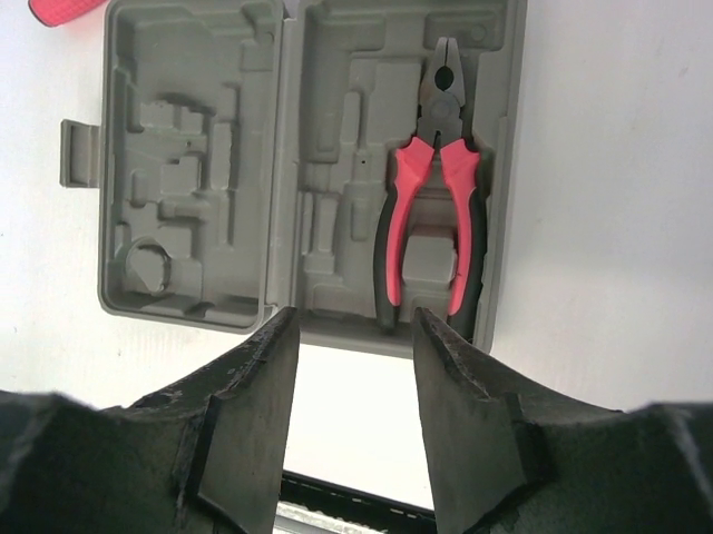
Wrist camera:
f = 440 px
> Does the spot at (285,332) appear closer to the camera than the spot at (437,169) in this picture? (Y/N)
Y
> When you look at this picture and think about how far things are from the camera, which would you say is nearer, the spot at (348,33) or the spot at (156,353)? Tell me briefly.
Closer: the spot at (348,33)
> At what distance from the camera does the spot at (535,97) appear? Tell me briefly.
It's roughly 233 mm from the lens.
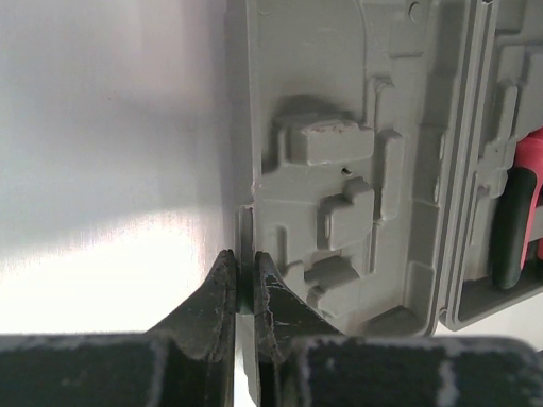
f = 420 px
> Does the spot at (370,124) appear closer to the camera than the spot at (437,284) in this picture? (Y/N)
Y
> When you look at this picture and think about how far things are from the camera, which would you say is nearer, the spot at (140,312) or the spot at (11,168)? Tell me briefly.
Closer: the spot at (11,168)
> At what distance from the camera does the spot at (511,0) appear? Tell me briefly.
It's roughly 220 mm from the lens.
